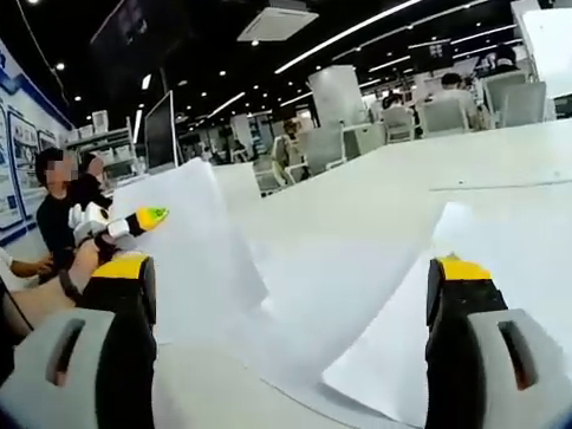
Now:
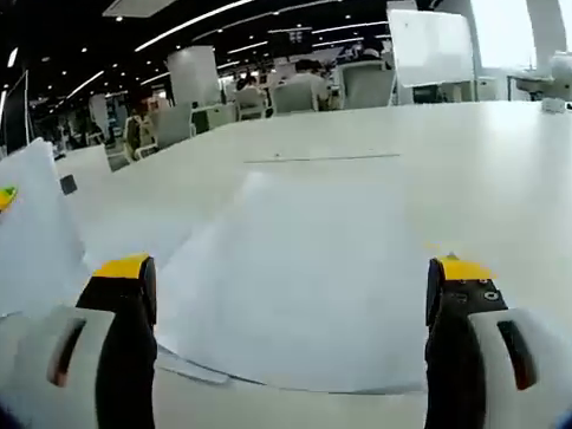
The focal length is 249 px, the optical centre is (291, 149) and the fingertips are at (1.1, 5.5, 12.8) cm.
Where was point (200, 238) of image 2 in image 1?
[409, 281]
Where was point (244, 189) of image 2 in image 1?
[443, 224]
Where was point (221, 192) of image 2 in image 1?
[412, 225]
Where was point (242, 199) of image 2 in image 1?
[445, 235]
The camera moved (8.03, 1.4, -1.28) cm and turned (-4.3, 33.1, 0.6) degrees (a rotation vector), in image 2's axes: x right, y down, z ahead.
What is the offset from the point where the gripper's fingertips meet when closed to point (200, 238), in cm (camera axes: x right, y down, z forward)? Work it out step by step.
Same point in image 1: (409, 281)
Lens distortion: too large to triangulate
Depth: about 24.8 cm
Right of the camera: about -10.0 cm
Down from the camera: about 9.7 cm
Offset = (right, down, depth) - fingertips = (-10.0, 9.7, 24.8) - (1.1, 5.5, 12.8) = (-11.1, 4.2, 12.0) cm
Between the fingers? no
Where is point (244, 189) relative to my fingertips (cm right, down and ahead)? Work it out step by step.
Same point in image 1: (443, 224)
Lens distortion: too large to triangulate
Depth: about 36.5 cm
Right of the camera: about -7.1 cm
Down from the camera: about 6.0 cm
Offset = (right, down, depth) - fingertips = (-7.1, 6.0, 36.5) - (1.1, 5.5, 12.8) = (-8.2, 0.5, 23.7) cm
Between the fingers? no
